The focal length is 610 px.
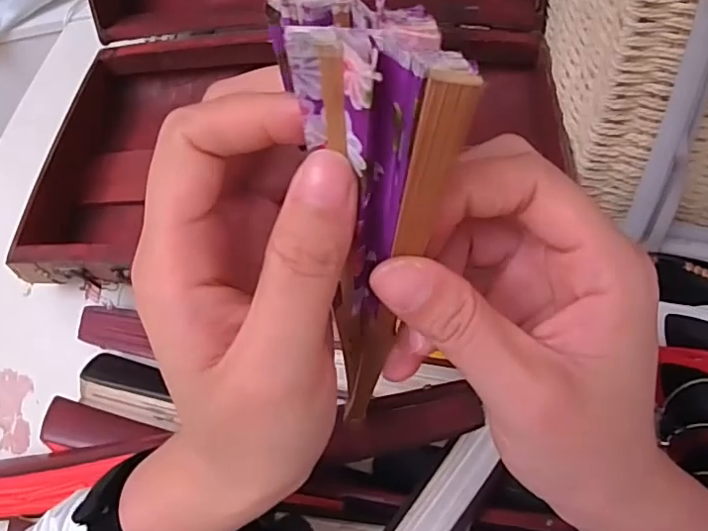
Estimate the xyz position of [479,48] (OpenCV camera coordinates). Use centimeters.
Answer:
(9.8, -17.0, 44.7)

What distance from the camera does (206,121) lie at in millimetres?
138

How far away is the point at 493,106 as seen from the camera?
0.483 meters

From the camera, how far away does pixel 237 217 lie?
0.545ft

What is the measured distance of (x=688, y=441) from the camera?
0.978 feet

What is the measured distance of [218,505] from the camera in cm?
17.5

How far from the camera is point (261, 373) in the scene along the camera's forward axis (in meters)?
0.144

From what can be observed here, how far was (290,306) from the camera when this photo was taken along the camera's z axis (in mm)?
143

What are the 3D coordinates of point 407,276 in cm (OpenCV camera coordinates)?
(1.3, 0.3, 15.4)

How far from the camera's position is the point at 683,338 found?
33.4cm

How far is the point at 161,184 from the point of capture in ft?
0.460
